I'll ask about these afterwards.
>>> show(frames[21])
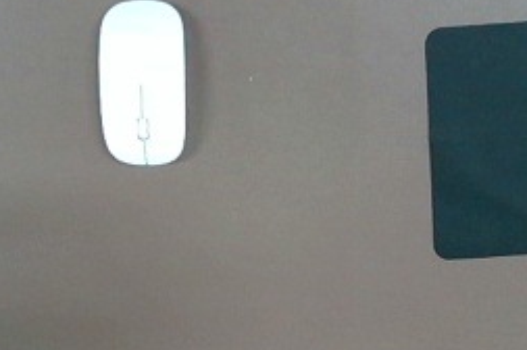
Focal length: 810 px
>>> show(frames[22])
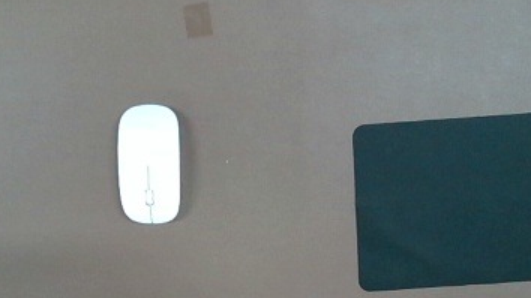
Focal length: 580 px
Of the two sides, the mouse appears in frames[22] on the left.
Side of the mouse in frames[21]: left.
